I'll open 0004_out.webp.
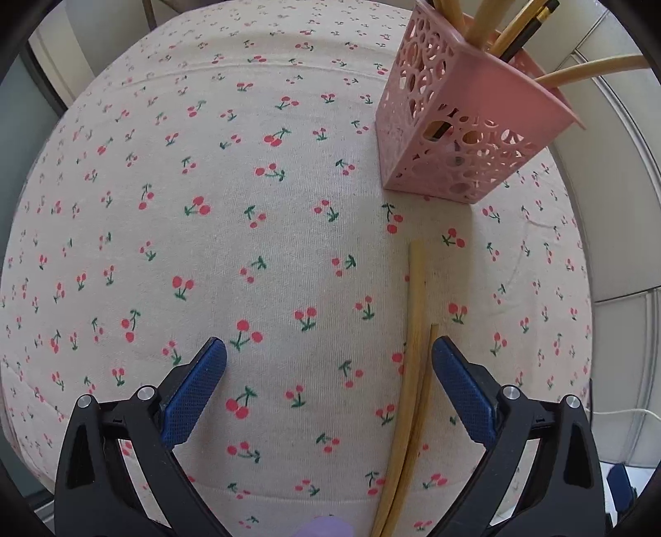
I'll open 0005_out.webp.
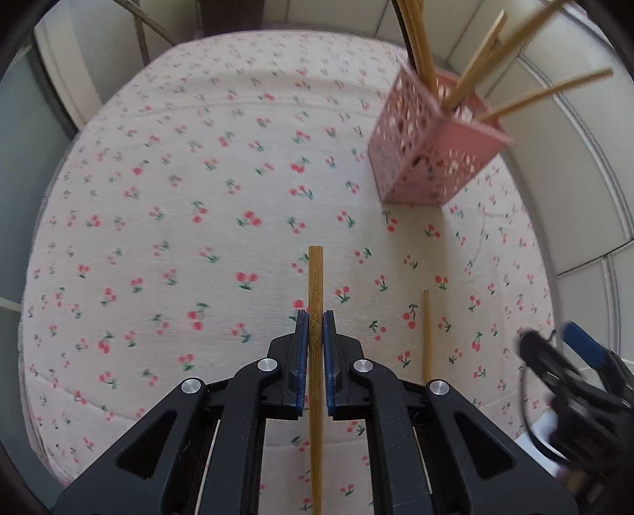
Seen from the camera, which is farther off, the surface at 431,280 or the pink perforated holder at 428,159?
the surface at 431,280
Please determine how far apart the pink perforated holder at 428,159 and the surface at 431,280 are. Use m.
about 0.096 metres
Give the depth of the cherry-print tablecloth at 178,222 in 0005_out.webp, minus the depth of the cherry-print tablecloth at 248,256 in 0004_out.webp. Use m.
0.040 metres
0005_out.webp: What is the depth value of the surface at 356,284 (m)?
about 0.174 metres
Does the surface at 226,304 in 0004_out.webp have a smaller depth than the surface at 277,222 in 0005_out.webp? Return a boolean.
true
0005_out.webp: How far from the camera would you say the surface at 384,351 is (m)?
about 0.161 metres
